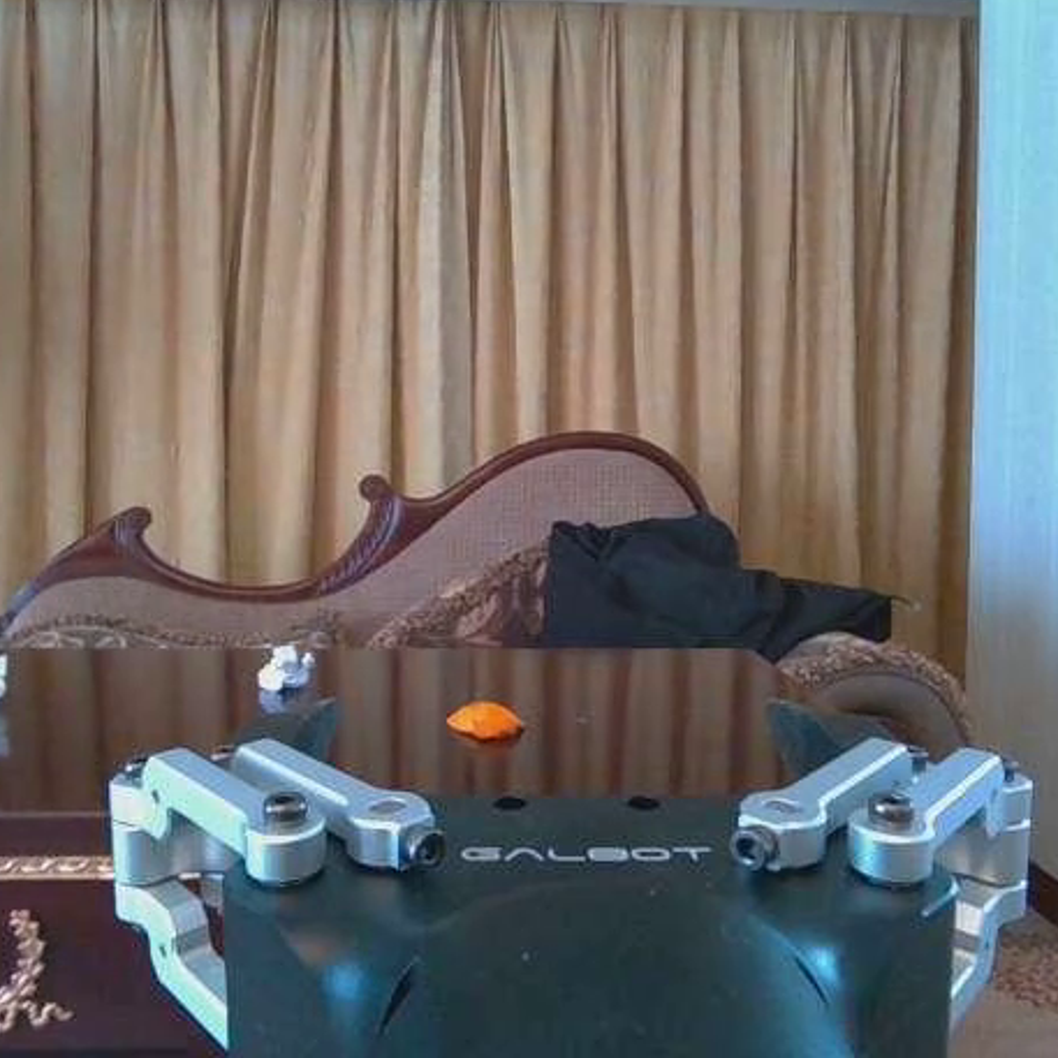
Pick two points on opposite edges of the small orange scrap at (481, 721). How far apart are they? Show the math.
True size ≈ 5.7 cm
Edges: (447, 721), (522, 721)
Apparent size = 522 - 447 = 75 px
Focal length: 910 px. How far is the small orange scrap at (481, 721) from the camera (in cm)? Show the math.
Depth = focal length × true size / apparent size = 910 × 5.7 / 75 = 69.2 cm
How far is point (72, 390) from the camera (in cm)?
258.6
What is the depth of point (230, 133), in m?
2.579
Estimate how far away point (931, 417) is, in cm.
274.2
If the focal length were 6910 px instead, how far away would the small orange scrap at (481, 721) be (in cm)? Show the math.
Depth = focal length × true size / apparent size = 6910 × 5.7 / 75 = 525.2 cm
